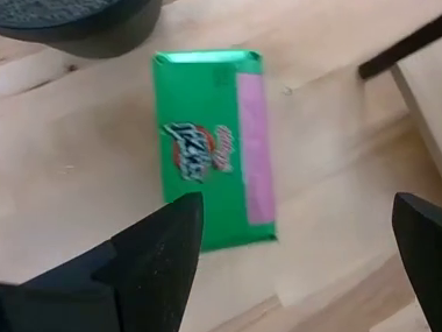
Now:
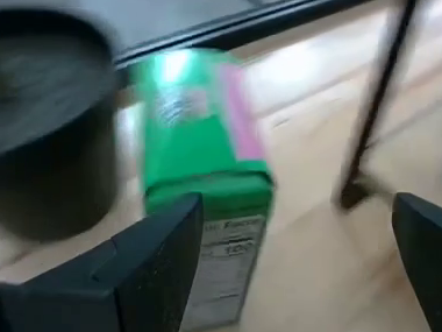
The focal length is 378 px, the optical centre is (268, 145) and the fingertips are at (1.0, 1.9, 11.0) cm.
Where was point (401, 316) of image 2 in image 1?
[376, 173]
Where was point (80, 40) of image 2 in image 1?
out of view
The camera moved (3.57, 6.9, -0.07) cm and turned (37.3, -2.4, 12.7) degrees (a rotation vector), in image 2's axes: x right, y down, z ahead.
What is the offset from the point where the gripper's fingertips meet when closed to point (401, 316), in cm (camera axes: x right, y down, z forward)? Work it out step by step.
In image 1: (376, 173)
Lens distortion: small
Corrected for the turn = (376, 173) rotated by (-37.3, 2.4, -12.7) degrees = (468, 439)
Disparity in y = 439 - 316 = 123 px
Pixels from centre = 439 - 145 = 294 px
Depth = (focal length · move down - pixels from centre · move ahead) / disparity = (378 · 6.9 - 294 · (-0.07)) / 123 = (2608.2 - (-20.58)) / 123 = 2628.78 / 123 = 21.4 cm
Right of the camera = (x - centre x) · depth / focal length = (401 - 268) · 21.4 / 378 = 7.5 cm
Down from the camera = (y - centre y) · depth / focal length = (316 - 145) · 21.4 / 378 = 9.7 cm
From the fingertips = (right, down, depth) - fingertips = (7.5, 9.7, 21.4) - (1.0, 1.9, 11.0) = (6.5, 7.8, 10.4) cm
Between the fingers? no
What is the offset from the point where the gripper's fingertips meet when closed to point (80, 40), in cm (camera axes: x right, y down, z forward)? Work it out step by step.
In image 1: out of view, so can't triangulate
Depth ≈ 22.2 cm
Right of the camera = (x - centre x) · depth / focal length = (80 - 268) · 22.2 / 378 = -11.0 cm
Down from the camera = (y - centre y) · depth / focal length = (40 - 145) · 22.2 / 378 = -6.2 cm
From the fingertips = (right, down, depth) - fingertips = (-11.0, -6.2, 22.2) - (1.0, 1.9, 11.0) = (-12.0, -8.1, 11.2) cm
Between the fingers? no
